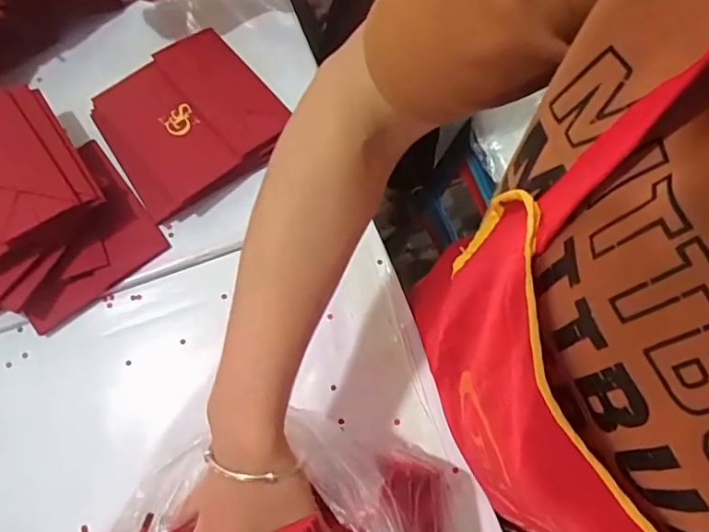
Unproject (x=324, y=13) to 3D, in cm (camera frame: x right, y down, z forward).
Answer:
(-4.0, -33.6, 71.4)

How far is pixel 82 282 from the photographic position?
0.470 m

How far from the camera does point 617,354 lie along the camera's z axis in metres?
0.170

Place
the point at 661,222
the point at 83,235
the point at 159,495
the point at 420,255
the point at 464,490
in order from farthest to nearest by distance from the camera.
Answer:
1. the point at 420,255
2. the point at 83,235
3. the point at 464,490
4. the point at 159,495
5. the point at 661,222

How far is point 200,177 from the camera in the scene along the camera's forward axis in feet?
1.593

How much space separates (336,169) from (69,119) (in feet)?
1.282

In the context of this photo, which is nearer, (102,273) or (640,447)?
(640,447)

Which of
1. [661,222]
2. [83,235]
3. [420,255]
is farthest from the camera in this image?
[420,255]

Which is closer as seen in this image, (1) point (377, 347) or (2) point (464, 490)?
(2) point (464, 490)

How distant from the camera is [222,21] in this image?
60.0cm

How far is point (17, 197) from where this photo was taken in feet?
1.405

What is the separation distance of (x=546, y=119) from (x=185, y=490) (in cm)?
29.9

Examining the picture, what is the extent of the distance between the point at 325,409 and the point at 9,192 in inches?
12.57

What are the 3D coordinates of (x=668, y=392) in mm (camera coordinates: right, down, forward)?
(95, 38, 159)

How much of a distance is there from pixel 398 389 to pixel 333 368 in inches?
2.42

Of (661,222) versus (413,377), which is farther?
(413,377)

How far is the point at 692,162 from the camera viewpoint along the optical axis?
147mm

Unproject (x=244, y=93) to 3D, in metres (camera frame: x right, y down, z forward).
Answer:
(-0.105, -0.164, 0.506)

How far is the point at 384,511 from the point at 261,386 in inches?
3.73

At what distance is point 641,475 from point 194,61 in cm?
49.7

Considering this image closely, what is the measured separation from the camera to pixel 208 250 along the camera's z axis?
493 millimetres

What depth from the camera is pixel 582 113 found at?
0.614 feet

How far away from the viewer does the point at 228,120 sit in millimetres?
498
